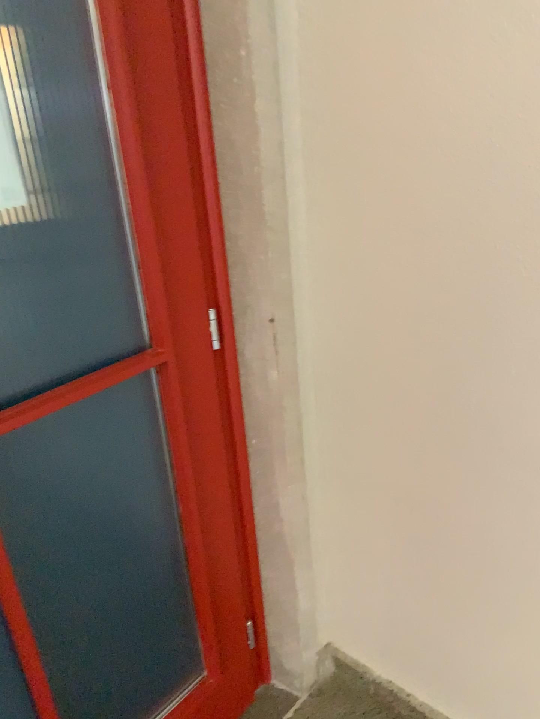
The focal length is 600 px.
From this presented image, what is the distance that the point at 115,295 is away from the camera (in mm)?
1099

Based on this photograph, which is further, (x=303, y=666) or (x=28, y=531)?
(x=303, y=666)

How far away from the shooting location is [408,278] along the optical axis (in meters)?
1.16

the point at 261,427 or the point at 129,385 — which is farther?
the point at 261,427

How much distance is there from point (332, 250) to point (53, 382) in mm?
608

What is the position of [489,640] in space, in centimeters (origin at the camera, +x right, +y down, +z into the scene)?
(48, 64, 132)

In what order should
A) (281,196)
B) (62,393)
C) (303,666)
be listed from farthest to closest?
(303,666), (281,196), (62,393)

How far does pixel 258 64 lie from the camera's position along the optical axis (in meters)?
1.07

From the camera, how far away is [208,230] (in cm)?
120

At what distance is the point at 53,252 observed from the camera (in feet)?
3.29

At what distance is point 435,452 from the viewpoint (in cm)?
125

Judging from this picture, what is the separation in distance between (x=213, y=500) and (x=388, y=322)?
564 millimetres

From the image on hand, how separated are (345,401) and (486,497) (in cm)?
36

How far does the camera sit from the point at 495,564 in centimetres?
124

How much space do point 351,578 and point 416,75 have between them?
1196mm

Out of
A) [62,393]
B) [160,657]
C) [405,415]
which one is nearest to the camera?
[62,393]

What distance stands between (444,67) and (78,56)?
588mm

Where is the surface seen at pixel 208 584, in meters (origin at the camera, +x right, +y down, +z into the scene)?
(-0.14, 0.55, 1.43)

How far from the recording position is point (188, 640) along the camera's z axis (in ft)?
4.64

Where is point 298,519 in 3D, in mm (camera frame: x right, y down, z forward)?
(76, 434, 1552)

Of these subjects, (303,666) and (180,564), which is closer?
(180,564)

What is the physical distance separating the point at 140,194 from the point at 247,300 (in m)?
0.32

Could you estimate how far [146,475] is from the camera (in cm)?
124
